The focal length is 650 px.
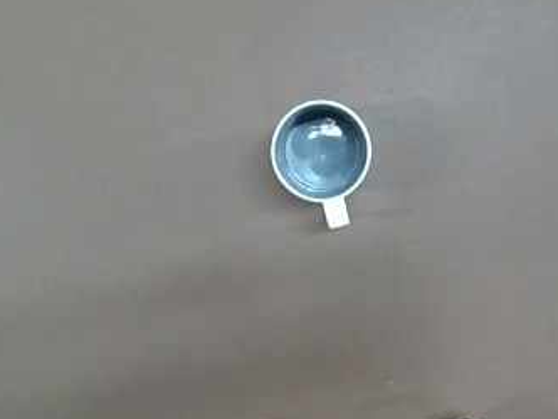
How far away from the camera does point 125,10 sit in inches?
25.18

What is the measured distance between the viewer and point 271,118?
25.00 inches

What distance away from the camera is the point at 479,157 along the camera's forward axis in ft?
2.02

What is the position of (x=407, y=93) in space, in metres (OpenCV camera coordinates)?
(0.123, -0.110, 0.620)

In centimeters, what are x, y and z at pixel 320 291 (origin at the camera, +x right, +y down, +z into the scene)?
(4.2, 8.2, 64.5)

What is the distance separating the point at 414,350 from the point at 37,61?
0.46m

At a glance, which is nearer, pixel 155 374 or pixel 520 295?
pixel 520 295

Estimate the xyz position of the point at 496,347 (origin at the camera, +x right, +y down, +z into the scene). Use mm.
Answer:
(219, 139, 631)

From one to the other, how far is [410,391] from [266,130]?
0.30 metres

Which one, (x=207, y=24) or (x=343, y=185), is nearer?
(x=343, y=185)

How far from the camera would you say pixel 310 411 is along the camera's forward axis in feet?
2.15

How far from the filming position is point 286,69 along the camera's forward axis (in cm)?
62.9

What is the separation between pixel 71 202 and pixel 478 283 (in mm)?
409

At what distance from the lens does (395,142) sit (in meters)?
0.62

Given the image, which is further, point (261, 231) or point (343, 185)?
point (261, 231)

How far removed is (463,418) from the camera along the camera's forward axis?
641mm

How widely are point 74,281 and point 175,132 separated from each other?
0.18m

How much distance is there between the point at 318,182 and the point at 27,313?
0.33 meters

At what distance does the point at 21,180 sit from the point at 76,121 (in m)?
0.08

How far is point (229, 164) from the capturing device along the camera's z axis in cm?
64.3

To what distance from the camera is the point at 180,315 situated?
661 mm
